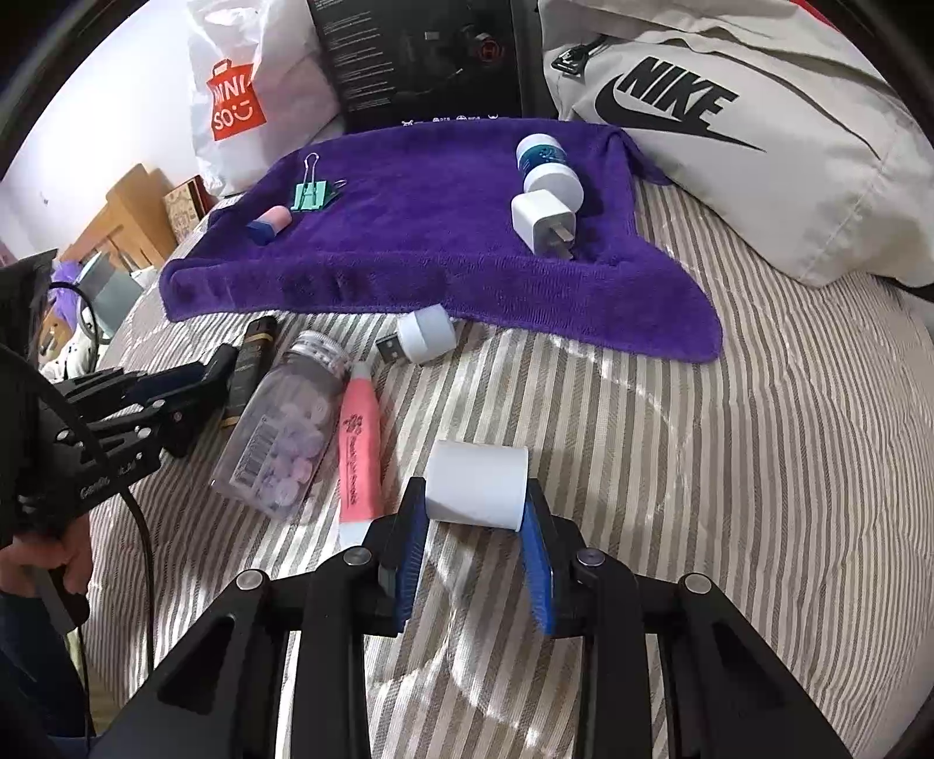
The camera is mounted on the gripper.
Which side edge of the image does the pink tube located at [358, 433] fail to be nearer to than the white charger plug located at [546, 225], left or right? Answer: right
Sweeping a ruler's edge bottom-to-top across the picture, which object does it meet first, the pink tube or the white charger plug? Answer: the pink tube
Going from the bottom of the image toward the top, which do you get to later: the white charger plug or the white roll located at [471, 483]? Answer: the white charger plug
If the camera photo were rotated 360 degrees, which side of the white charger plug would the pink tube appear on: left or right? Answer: left
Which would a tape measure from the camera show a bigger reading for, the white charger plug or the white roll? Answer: the white charger plug
